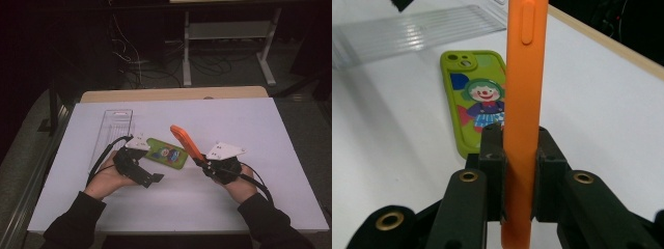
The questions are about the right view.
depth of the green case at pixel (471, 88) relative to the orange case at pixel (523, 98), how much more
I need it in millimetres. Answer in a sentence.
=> From the camera, the green case at pixel (471, 88) is more distant than the orange case at pixel (523, 98) by 161 mm.
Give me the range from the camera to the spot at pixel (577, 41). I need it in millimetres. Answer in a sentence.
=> The depth of the spot at pixel (577, 41) is 376 mm.
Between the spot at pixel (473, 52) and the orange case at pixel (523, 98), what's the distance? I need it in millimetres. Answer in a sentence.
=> A string stretched from the spot at pixel (473, 52) to the orange case at pixel (523, 98) would measure 224 mm.
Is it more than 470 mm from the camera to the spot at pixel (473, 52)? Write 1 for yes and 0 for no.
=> 0
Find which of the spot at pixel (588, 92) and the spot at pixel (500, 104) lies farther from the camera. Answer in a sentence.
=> Of the spot at pixel (588, 92) and the spot at pixel (500, 104), the one sitting further away is the spot at pixel (588, 92).
